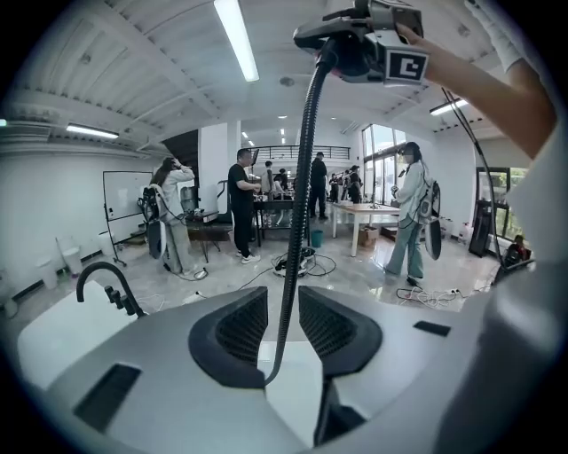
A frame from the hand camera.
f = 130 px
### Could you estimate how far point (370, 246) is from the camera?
Close to 2.24 metres.

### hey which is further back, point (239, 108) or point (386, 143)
Farther: point (386, 143)

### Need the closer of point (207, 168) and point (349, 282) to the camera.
The nearer one is point (349, 282).

